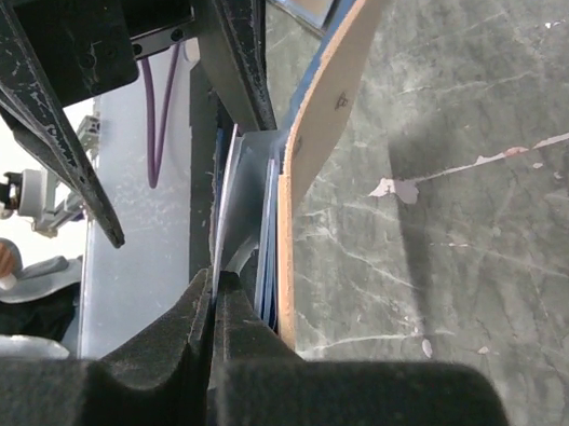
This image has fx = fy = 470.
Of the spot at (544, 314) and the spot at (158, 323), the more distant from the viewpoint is the spot at (544, 314).
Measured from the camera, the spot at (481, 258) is 218 millimeters away.
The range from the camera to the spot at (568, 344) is 187 millimeters.
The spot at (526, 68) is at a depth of 213 millimeters.
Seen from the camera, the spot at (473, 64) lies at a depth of 234 millimeters.
